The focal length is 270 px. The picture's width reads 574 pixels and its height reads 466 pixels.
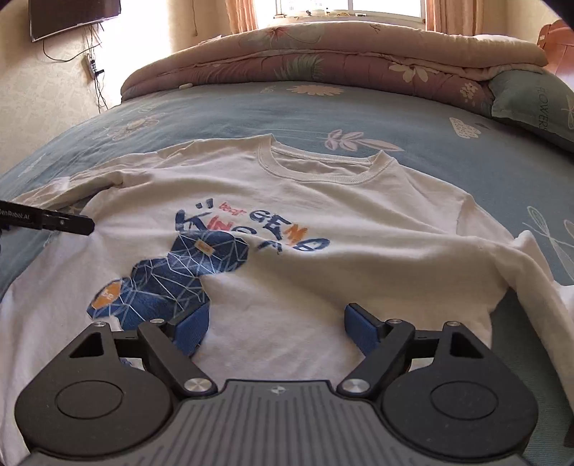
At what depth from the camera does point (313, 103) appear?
516 millimetres

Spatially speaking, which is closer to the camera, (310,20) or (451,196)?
(451,196)

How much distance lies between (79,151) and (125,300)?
571 mm

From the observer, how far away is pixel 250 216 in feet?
0.78

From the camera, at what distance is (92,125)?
2.368 feet

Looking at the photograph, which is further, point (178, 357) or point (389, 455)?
point (178, 357)

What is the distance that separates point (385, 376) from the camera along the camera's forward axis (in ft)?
0.20

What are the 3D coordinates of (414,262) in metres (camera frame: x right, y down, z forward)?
(0.087, 0.010, 0.155)

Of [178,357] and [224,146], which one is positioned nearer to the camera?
[178,357]

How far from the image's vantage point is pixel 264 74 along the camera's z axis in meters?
0.78

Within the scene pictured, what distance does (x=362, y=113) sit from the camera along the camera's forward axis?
45.2cm

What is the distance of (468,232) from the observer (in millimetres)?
188

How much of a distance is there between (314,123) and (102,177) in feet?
1.12

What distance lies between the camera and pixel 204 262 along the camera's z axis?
0.20 meters

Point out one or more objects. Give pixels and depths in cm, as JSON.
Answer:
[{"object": "white shirt", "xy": [323, 215], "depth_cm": 22.6}, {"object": "blue bedsheet", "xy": [221, 108], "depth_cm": 53.9}]

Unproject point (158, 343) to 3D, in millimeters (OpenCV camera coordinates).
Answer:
(-38, 30, 75)

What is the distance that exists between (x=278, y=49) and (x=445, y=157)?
71.9 centimetres

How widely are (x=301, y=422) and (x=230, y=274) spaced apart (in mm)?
145
